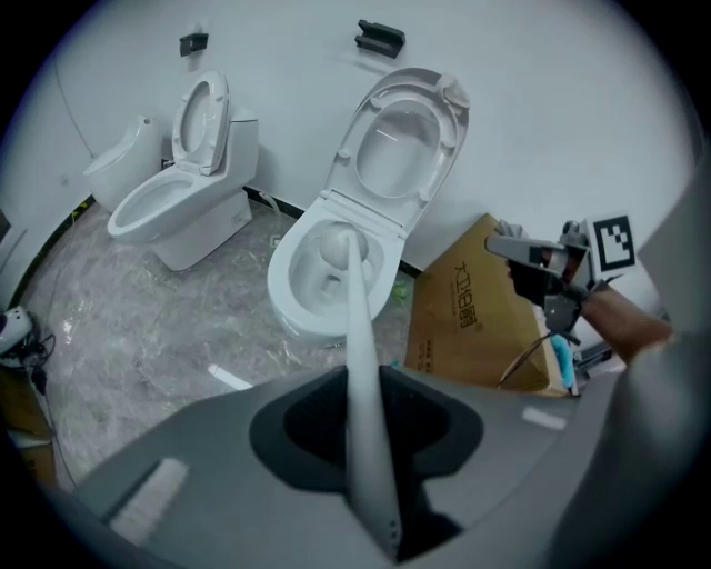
**Does this frame include the handle? Answer yes or no.**
Yes.

**What depth does the camera see the spot at <221, 196> at, in m? Digits only.**
0.617

